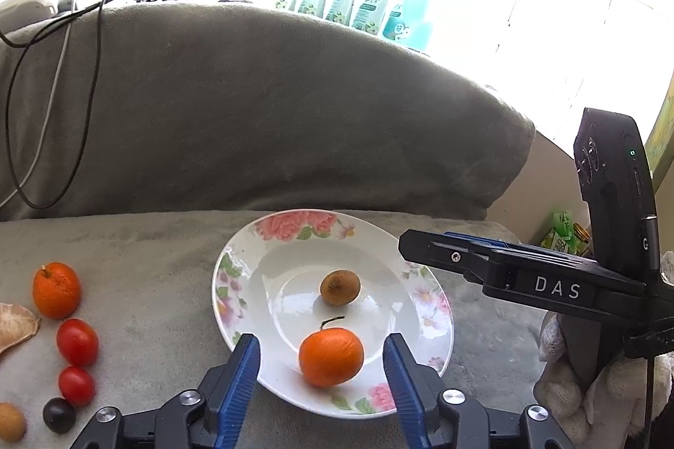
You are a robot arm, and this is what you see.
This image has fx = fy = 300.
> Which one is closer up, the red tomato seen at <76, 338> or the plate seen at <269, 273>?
the red tomato
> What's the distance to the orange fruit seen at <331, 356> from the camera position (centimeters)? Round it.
roughly 16 centimeters
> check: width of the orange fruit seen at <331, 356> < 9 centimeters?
yes
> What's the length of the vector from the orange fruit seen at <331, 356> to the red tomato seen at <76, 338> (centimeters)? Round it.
roughly 16 centimeters
